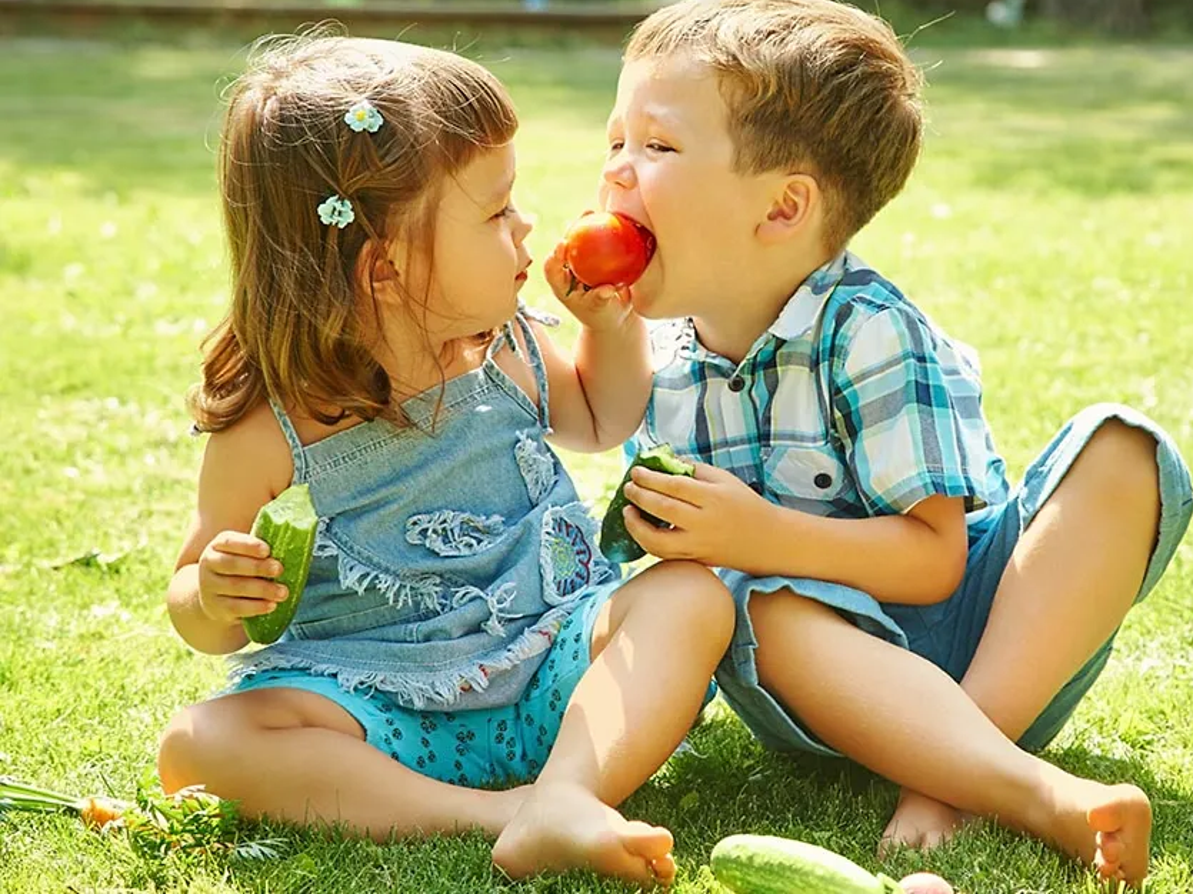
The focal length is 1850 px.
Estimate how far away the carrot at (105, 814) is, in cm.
261.1
